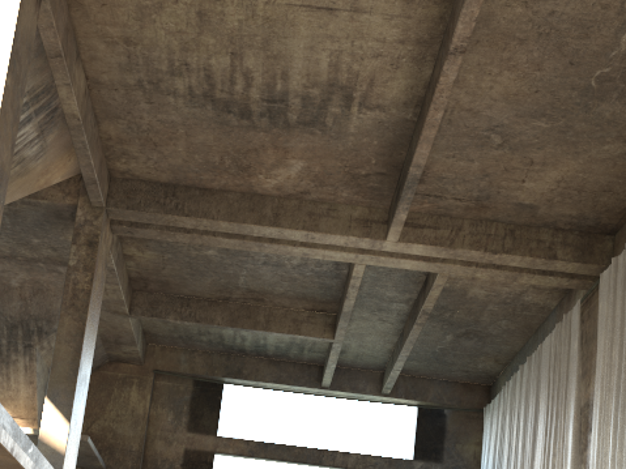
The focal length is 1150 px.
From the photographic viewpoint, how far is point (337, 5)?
13948 millimetres

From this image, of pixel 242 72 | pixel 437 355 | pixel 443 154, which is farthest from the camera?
pixel 437 355

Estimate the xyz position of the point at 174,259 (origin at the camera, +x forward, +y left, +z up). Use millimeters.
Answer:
(21916, 2628, -470)

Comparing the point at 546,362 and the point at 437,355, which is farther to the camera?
the point at 437,355

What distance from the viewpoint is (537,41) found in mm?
14222

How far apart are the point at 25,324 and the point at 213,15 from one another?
10.7m

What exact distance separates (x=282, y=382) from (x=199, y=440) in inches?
95.7

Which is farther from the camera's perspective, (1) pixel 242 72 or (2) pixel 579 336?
(2) pixel 579 336

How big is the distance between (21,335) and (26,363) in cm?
69

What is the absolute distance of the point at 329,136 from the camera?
16850 mm

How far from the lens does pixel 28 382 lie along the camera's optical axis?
23526mm

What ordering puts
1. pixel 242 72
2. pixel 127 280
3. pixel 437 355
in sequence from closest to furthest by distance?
pixel 242 72
pixel 127 280
pixel 437 355

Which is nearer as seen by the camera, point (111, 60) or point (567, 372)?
point (111, 60)

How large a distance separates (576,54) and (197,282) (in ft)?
34.7

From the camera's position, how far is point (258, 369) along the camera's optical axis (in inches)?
1070

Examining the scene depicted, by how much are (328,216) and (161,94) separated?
12.6 ft

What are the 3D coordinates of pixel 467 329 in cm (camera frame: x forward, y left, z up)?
(2390, -317, -197)

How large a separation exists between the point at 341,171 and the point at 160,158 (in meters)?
2.80

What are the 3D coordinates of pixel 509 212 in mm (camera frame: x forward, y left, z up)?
(18560, -3056, 309)

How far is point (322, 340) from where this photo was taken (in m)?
23.8

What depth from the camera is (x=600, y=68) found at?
48.0ft

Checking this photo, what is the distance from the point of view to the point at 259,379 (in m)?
27.1

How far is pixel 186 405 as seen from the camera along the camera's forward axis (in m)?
27.1
